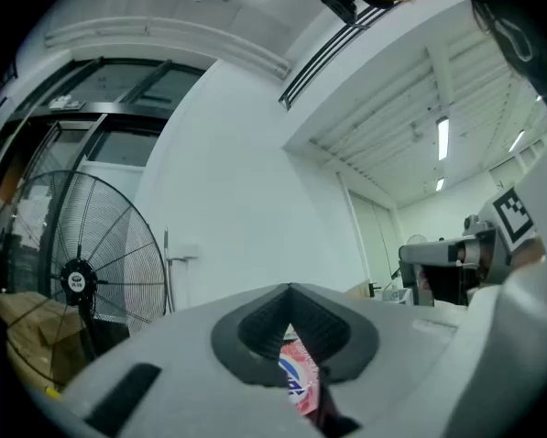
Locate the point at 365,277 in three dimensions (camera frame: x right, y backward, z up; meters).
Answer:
(1.230, -1.570, -0.801)

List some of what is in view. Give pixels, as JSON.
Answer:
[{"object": "pouch", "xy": [297, 381]}]

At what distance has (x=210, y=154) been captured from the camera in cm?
99.6

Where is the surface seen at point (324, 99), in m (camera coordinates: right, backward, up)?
(0.440, -0.950, 1.073)

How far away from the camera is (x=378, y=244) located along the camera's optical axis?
257.9 cm

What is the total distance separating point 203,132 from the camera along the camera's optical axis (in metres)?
1.023

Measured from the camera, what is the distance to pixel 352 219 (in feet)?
6.047

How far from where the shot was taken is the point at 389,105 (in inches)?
41.88

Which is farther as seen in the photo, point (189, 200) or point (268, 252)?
point (268, 252)

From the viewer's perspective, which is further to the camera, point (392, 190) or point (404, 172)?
point (392, 190)

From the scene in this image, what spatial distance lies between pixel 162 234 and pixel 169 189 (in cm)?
29.1

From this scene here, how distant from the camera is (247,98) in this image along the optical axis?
1.536 m

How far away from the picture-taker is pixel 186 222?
2.524 feet

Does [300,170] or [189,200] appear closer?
[189,200]

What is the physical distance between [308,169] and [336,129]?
694 millimetres

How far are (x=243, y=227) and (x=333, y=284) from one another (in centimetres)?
104.0

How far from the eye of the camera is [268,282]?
0.908 m

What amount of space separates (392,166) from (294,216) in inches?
109.22
